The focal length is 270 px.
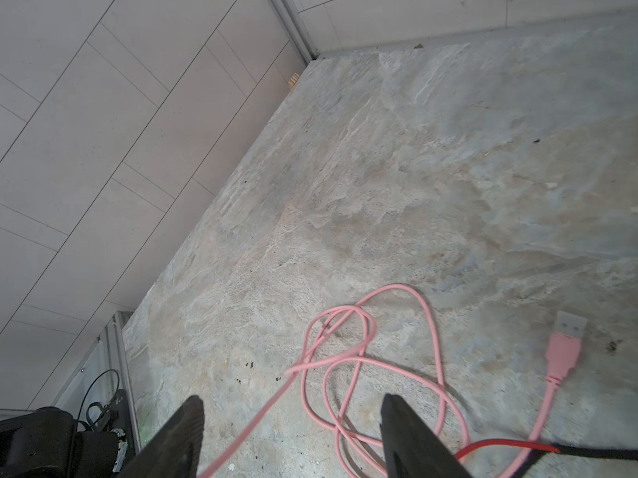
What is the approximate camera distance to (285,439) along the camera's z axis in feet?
0.868

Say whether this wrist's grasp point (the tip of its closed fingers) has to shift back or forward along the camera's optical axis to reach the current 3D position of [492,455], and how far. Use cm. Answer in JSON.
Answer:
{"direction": "forward", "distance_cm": 10.4}

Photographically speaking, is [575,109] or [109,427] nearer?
[575,109]

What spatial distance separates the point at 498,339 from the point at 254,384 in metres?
0.255

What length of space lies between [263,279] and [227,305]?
76mm

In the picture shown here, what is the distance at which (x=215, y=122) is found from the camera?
0.594 meters

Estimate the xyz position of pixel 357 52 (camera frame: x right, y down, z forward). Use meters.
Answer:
(0.071, -0.337, 0.558)

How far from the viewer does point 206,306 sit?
1.398 ft

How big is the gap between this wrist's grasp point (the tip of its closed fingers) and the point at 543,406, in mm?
197

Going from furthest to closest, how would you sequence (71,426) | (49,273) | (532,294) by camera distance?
(49,273) → (71,426) → (532,294)

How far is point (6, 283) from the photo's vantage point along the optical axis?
0.444 metres

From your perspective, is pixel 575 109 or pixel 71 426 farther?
pixel 71 426

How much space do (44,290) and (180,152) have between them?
38.1 centimetres

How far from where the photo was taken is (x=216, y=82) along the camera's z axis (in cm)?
57.0

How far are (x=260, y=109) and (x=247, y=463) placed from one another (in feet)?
2.103

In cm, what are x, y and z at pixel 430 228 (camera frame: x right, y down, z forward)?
(11.4, -0.8, 29.6)

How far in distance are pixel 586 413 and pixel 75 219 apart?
728mm

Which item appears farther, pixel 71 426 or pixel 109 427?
pixel 109 427

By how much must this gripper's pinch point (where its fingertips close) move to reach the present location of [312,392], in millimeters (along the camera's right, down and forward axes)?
(3, 95, 185)

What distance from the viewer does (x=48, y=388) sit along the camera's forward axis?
0.543m

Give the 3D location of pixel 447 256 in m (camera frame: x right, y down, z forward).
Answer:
(0.122, 0.018, 0.274)

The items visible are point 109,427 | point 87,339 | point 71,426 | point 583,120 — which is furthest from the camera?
point 87,339

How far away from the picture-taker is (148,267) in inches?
23.62

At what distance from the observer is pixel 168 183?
57.0 cm

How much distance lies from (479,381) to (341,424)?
12.3 cm

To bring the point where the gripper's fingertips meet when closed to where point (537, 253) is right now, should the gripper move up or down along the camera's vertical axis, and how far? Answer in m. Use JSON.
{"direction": "up", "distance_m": 0.044}

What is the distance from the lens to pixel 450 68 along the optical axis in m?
0.389
